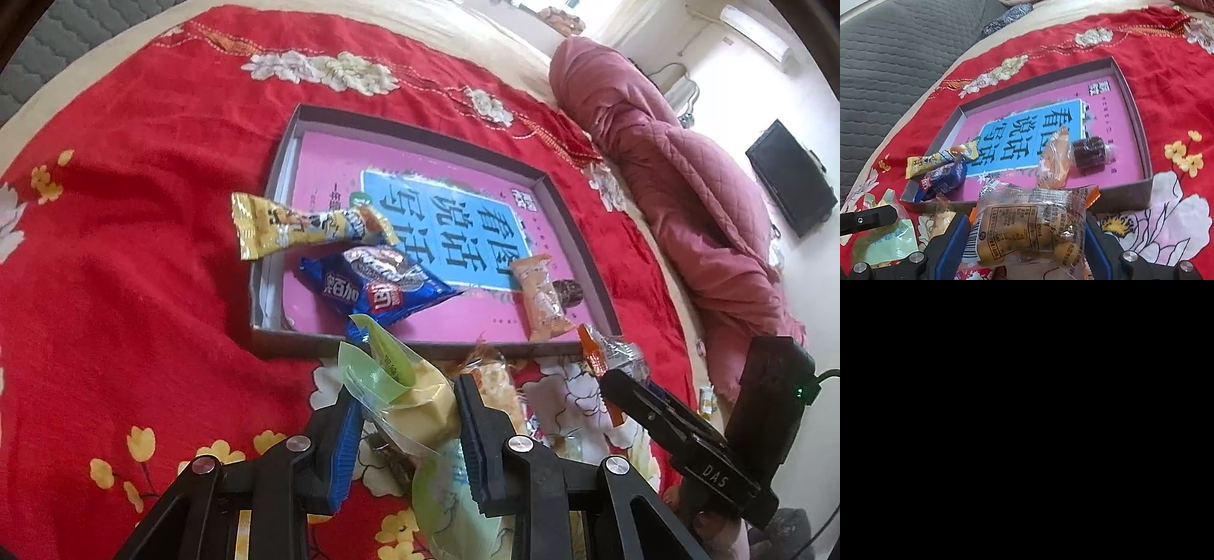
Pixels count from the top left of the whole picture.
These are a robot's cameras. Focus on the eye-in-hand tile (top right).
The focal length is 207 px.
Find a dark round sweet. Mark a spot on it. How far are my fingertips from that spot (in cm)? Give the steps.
Where the fingertips would meet: at (1025, 218), depth ≈ 12.9 cm
Dark round sweet: at (1090, 152), depth ≈ 17.2 cm
Ahead = object depth − fingertip depth = 17.2 − 12.9 = 4.3 cm
Right of the fingertips ≈ 5.6 cm
Down from the fingertips ≈ -4.5 cm
Straight-line distance = √(ahead² + right² + down²) = √(4.3² + 5.6² + (-4.5)²) = 8.4 cm
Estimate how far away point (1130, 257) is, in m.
0.071
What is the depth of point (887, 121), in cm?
67.4
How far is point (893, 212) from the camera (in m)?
0.165
